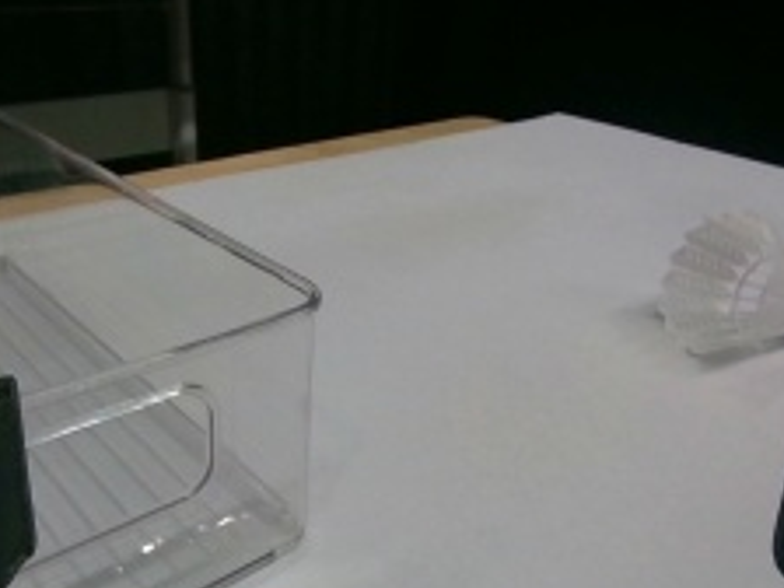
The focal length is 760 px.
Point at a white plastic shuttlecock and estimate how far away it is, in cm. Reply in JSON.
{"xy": [743, 299], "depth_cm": 31.8}
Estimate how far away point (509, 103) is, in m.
1.347
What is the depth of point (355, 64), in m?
1.593
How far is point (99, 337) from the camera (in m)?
0.309
